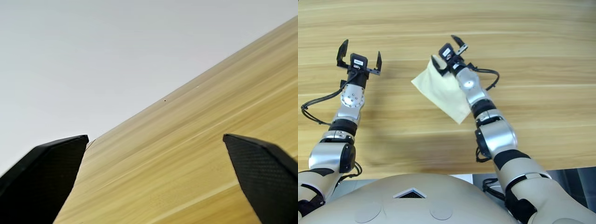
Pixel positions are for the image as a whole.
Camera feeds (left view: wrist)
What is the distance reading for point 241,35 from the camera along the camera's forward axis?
0.521 meters

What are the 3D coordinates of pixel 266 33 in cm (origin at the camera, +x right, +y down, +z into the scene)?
(42.4, -32.2, 51.4)

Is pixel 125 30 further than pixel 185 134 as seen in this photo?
Yes

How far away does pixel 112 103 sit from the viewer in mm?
598

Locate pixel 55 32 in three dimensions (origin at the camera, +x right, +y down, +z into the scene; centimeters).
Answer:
(-33.9, -31.1, 49.6)

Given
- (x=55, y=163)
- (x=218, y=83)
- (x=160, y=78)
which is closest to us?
(x=55, y=163)

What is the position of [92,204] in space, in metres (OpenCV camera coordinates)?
(-0.098, 0.142, 0.237)

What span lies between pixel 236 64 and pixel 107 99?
18.83 inches

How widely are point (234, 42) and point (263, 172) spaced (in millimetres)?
622

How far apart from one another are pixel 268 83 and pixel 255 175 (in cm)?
27.3

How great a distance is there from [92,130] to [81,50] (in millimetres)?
325

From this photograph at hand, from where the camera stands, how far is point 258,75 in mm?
300

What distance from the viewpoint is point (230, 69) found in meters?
0.437

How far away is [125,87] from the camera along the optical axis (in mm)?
576

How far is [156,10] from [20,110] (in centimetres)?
66.8

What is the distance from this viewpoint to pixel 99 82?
0.563 meters

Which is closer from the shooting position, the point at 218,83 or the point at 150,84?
the point at 218,83

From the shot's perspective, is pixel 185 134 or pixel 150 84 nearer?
pixel 185 134

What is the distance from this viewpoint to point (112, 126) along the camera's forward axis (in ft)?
2.096

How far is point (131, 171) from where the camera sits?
25.9cm

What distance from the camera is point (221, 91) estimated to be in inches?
13.35

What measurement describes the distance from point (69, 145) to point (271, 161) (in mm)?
96

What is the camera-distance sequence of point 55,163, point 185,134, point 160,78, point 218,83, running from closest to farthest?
1. point 55,163
2. point 185,134
3. point 218,83
4. point 160,78
